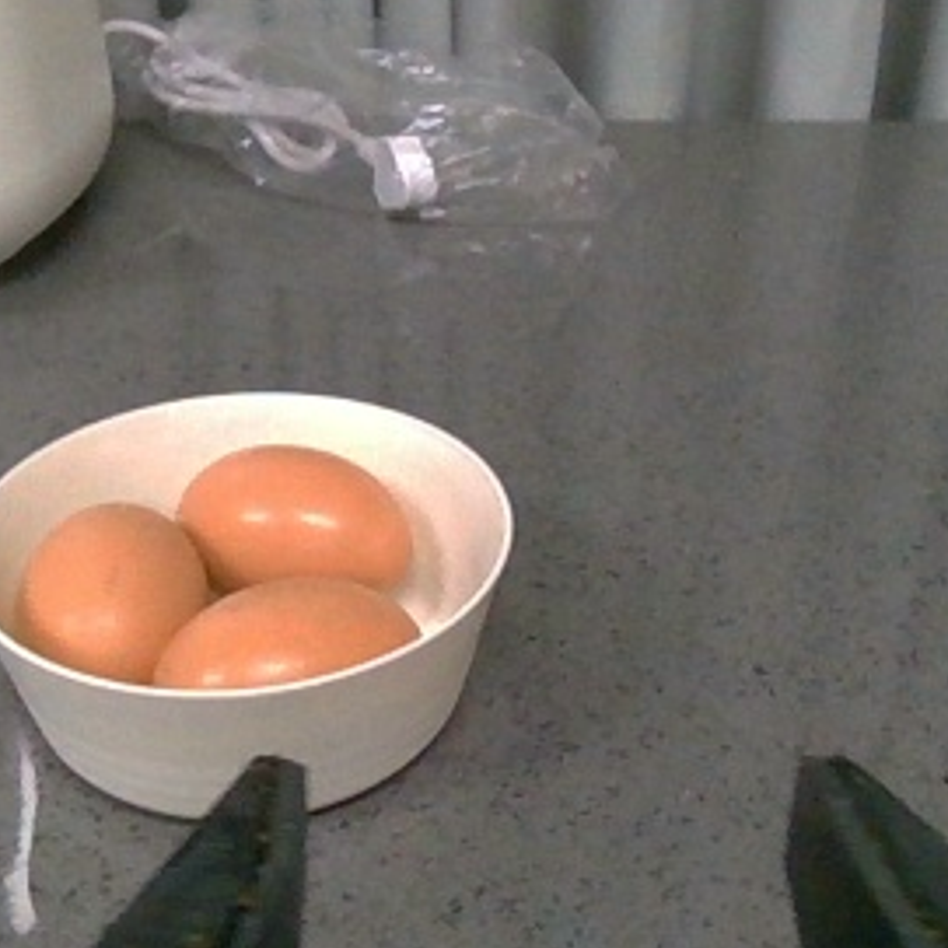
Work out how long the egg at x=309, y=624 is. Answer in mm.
I'd say 49 mm.
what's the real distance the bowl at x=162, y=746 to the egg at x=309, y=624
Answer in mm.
roughly 37 mm
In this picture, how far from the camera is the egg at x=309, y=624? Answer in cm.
Depth: 27.4 cm.
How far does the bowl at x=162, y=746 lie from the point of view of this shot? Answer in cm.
26.4 cm, roughly.
